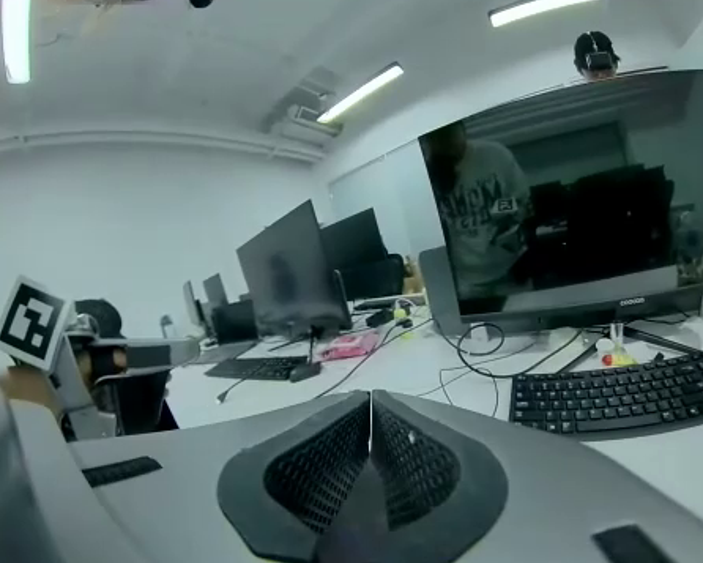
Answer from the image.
How far into the scene is the surface at x=566, y=343, counting from the camera? Reply in plain English.
From the lens, the surface at x=566, y=343 is about 33cm away.
How far into the scene is the surface at x=516, y=81, counting from the camera? Reply in plain English.
From the lens, the surface at x=516, y=81 is about 179cm away.
How far into the scene is the surface at x=413, y=122, counting from the camera? Reply in plain English.
From the lens, the surface at x=413, y=122 is about 266cm away.
How far into the scene is the surface at x=459, y=68, counting from the camera? Reply in plain English.
From the lens, the surface at x=459, y=68 is about 210cm away.
How far into the scene is the surface at x=416, y=243, counting from the camera? Reply in plain English.
From the lens, the surface at x=416, y=243 is about 305cm away.
How far into the scene is the surface at x=243, y=182, counting from the camera? Reply in plain English.
From the lens, the surface at x=243, y=182 is about 306cm away.
Please compute the straight-line distance between the surface at x=516, y=81 and the surface at x=566, y=343. Reply in plain English.
Straight-line distance, the surface at x=516, y=81 to the surface at x=566, y=343: 309cm.
distance camera the surface at x=171, y=212
Reply in plain English.
In this image, the depth of the surface at x=171, y=212 is roughly 238cm.
